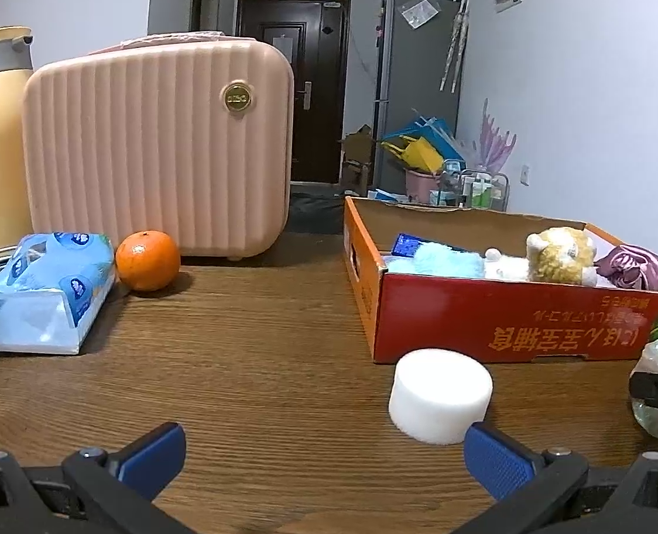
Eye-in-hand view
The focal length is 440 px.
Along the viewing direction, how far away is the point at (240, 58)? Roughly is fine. 15 in
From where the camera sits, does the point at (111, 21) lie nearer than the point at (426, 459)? nope
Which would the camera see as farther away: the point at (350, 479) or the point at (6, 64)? the point at (6, 64)
